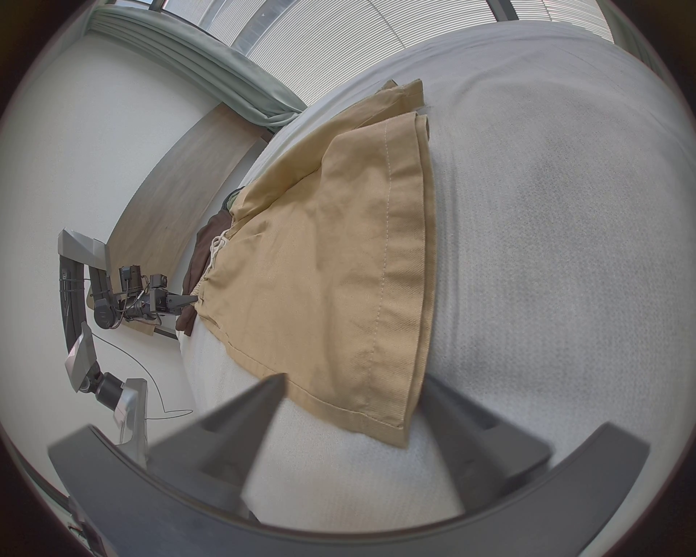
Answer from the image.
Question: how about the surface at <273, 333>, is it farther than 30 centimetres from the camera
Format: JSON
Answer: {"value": false}

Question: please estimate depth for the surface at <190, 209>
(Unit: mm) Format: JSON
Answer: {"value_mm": 772}

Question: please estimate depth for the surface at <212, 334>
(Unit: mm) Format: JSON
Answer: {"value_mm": 271}

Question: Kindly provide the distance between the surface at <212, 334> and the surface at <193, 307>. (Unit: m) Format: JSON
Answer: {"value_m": 0.230}

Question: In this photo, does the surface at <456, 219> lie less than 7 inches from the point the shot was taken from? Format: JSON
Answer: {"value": true}

